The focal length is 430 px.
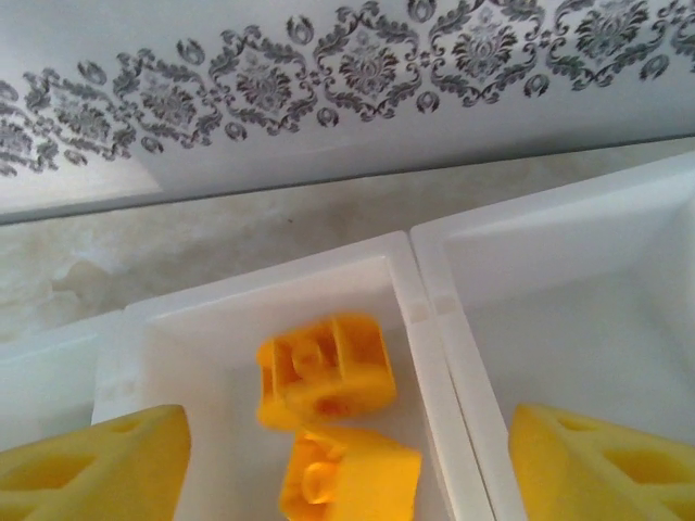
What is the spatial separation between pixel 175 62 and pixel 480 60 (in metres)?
0.161

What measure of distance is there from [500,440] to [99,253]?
0.953 ft

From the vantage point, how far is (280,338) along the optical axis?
0.656 ft

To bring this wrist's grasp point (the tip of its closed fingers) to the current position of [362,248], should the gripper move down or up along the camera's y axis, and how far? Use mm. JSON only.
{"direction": "up", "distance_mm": 42}

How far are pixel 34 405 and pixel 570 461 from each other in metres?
0.256

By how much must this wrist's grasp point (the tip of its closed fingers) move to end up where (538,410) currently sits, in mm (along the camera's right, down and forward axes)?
(37, -6, -9)

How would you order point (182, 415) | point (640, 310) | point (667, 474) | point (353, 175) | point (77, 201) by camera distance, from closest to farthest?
point (667, 474), point (182, 415), point (640, 310), point (353, 175), point (77, 201)

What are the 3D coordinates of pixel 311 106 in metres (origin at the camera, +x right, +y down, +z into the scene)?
(-0.021, -0.093, 0.250)

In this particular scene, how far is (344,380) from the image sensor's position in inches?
7.04

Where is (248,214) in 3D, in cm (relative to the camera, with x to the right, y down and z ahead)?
(-6.8, -3.4, 29.0)

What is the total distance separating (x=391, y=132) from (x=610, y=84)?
123 mm

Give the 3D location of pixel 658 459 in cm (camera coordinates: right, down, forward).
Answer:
(5.1, 3.2, 7.0)

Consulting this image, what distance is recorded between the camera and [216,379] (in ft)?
0.714

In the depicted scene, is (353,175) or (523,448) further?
(353,175)

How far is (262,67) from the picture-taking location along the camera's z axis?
228 millimetres

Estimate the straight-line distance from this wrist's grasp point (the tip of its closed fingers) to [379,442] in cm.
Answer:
9.3

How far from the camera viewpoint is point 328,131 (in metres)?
0.266

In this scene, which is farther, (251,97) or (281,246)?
(281,246)

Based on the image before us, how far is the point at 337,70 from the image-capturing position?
0.229 meters

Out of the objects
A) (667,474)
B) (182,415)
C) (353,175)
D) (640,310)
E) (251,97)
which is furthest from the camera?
(353,175)

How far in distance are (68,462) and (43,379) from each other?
0.162m

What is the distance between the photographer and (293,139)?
272mm

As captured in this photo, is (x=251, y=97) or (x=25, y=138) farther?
(x=25, y=138)

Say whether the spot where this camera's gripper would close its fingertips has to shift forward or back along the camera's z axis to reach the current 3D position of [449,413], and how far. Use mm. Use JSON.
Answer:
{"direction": "forward", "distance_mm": 40}

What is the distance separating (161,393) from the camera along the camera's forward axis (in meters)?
0.169

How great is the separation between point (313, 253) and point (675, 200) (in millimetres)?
181

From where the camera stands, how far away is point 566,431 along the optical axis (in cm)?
7.6
